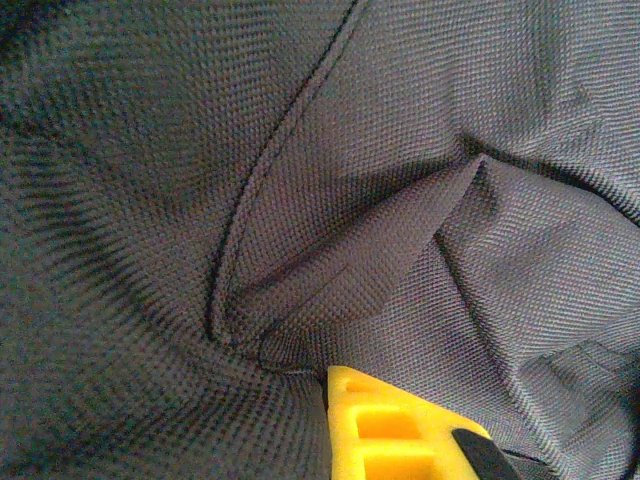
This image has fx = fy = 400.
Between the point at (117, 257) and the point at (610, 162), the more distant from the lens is the point at (610, 162).
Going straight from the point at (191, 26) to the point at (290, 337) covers 0.067 m.
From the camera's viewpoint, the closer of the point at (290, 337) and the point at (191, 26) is the point at (191, 26).
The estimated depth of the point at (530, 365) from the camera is 0.116 m.
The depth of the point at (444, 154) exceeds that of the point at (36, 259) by 0.047 m.
